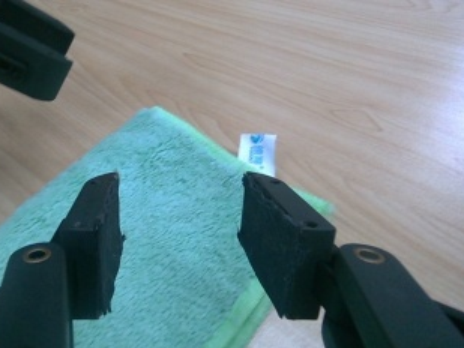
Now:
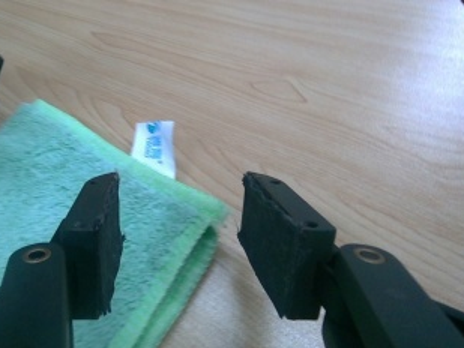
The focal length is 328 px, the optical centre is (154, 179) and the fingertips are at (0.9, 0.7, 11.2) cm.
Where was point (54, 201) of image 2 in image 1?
[175, 189]
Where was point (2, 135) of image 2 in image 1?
[127, 132]
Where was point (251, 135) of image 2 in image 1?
[334, 154]
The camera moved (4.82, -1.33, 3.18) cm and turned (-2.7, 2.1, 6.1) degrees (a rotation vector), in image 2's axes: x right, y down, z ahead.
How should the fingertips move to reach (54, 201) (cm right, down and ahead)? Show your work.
Match in image 1: (175, 189)
Lens distortion: small
Corrected for the turn = (175, 189) rotated by (2.7, -2.1, -6.1) degrees = (163, 172)
Disparity in x = 163 - 54 = 109 px
Pixels from centre = 163 - 154 = 9 px
Depth = (focal length * move right - pixels from centre * move ahead) / disparity = (328 * 4.82 - 9 * 3.18) / 109 = (1580.96 - 28.62) / 109 = 1552.34 / 109 = 14.2 cm
Right of the camera = (x - centre x) * depth / focal length = (54 - 154) * 14.2 / 328 = -4.3 cm
Down from the camera = (y - centre y) * depth / focal length = (201 - 179) * 14.2 / 328 = 1.0 cm
Offset = (right, down, depth) - fingertips = (-4.3, 1.0, 14.2) - (0.9, 0.7, 11.2) = (-5.2, 0.3, 3.0) cm
Would closing now pinch that exact spot? no
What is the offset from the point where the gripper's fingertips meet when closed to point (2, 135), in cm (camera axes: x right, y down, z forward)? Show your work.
Match in image 1: (127, 132)
Lens distortion: small
Corrected for the turn = (127, 132) rotated by (2.7, -2.1, -6.1) degrees = (109, 120)
Disparity in x = 109 - 2 = 107 px
Pixels from centre = 109 - 154 = -45 px
Depth = (focal length * move right - pixels from centre * move ahead) / disparity = (328 * 4.82 - (-45) * 3.18) / 107 = (1580.96 - (-143.1)) / 107 = 1724.06 / 107 = 16.1 cm
Right of the camera = (x - centre x) * depth / focal length = (2 - 154) * 16.1 / 328 = -7.5 cm
Down from the camera = (y - centre y) * depth / focal length = (135 - 179) * 16.1 / 328 = -2.2 cm
Offset = (right, down, depth) - fingertips = (-7.5, -2.2, 16.1) - (0.9, 0.7, 11.2) = (-8.4, -2.9, 4.9) cm
Would closing now pinch that exact spot? no
